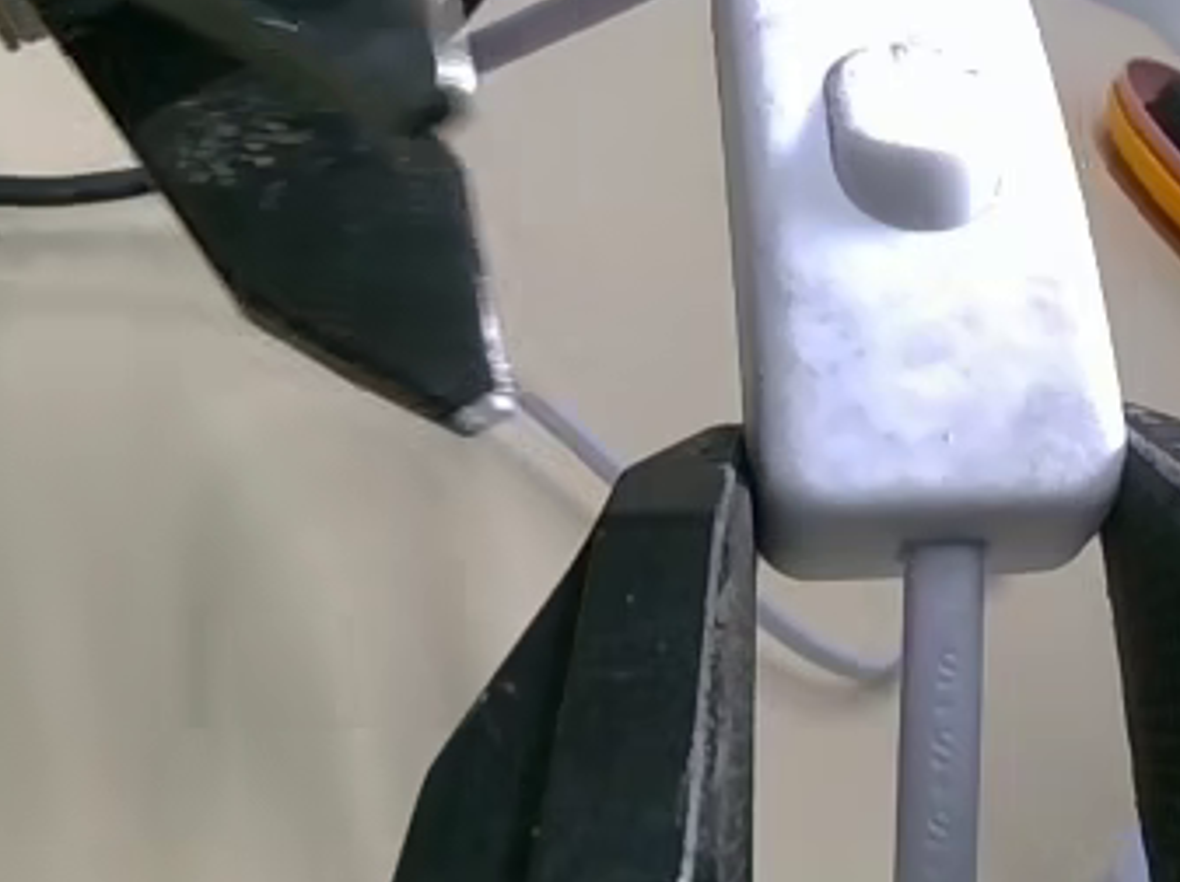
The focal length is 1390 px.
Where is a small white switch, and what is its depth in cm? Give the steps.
Location: (908, 106)
Edge pixels: (831, 136), (992, 136)
Apparent size = 992 - 831 = 161 px
Physical size: about 1.2 cm
Distance from the camera = focal length * physical size / apparent size = 1390 * 1.2 / 161 = 10.4 cm
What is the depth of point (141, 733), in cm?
19.1
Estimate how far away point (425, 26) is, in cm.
10.0
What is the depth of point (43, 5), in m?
0.137
